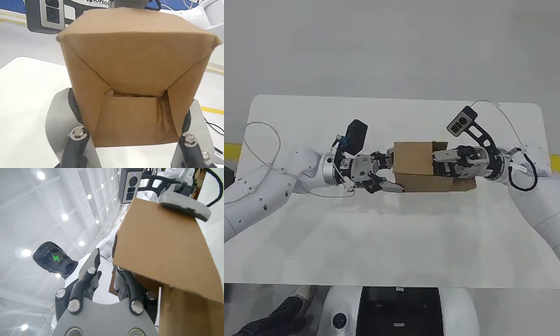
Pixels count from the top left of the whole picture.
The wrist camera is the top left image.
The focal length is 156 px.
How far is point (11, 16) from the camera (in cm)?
252.9
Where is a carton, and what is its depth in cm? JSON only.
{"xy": [134, 57], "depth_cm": 7.8}
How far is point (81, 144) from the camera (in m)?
0.082
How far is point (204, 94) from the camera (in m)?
2.191
